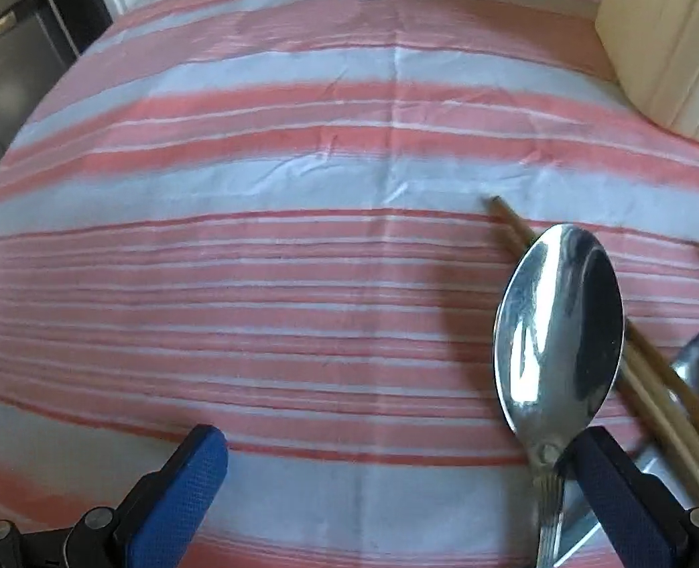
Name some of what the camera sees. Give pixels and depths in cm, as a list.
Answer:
- striped cloth (269, 284): 13.3 cm

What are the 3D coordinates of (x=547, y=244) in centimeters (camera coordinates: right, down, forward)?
(5.5, -1.2, 10.6)

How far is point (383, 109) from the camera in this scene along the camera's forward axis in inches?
6.55

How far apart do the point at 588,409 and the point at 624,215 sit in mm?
80

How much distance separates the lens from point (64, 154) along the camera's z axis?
0.626 ft

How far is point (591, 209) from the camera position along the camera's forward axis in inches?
5.23

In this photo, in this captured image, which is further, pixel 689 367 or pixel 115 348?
pixel 115 348

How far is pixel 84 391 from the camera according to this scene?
0.406 feet

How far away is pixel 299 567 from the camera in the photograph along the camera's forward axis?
0.092 meters

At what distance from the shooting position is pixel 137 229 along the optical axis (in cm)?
15.3

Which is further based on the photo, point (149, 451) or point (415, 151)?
point (415, 151)

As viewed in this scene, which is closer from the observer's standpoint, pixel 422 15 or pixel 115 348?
pixel 115 348

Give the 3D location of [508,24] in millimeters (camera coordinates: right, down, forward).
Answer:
(89, -158, 199)

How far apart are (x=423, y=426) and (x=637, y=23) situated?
0.221 m

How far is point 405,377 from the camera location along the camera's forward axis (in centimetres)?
11.4

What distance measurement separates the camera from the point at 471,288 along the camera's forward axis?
0.407ft

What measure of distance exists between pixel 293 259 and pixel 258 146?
60mm

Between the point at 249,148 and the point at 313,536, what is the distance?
145 millimetres
